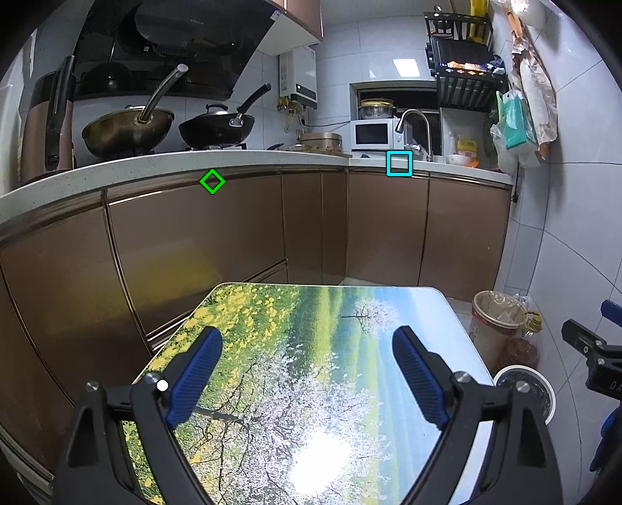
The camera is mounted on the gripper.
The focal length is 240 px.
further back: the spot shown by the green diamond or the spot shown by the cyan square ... spot shown by the cyan square
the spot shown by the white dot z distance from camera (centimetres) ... 6.4
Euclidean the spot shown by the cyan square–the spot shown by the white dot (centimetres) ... 125.4
